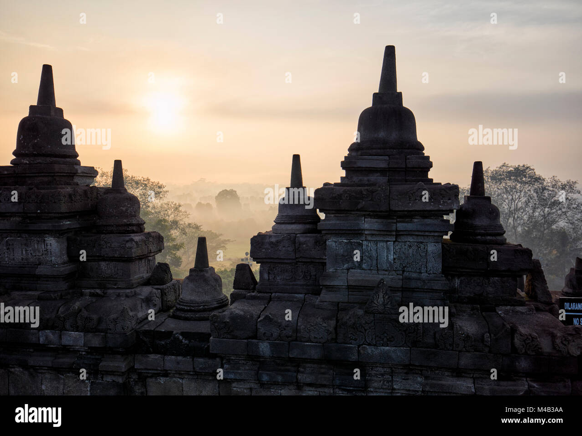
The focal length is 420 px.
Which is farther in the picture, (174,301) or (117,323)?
(174,301)

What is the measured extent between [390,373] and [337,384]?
0.58 meters

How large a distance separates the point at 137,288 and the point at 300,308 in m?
2.34

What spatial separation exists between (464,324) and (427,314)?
385 mm

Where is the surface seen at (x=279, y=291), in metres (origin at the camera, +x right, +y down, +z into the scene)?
(-0.15, 0.96, 5.48)

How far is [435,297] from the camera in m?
4.82

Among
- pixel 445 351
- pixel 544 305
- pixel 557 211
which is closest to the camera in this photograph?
pixel 445 351

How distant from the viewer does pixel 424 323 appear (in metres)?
4.46

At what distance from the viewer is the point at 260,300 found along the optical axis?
540cm

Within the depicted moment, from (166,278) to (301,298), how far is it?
210 cm

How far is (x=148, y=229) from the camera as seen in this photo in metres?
25.0

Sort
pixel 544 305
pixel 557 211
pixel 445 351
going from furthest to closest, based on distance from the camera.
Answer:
1. pixel 557 211
2. pixel 544 305
3. pixel 445 351

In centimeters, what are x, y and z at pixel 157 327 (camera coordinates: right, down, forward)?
(-168, 138, 530)

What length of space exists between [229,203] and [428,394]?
5145 cm

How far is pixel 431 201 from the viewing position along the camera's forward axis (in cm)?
471

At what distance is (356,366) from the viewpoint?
457cm

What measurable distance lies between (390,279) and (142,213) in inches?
909

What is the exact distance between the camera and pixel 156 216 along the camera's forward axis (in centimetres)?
2721

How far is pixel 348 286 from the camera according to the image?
16.4 ft

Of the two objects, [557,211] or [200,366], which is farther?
[557,211]

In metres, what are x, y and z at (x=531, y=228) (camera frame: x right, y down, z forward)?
(14.77, 0.66, 26.03)

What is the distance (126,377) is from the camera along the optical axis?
5178mm
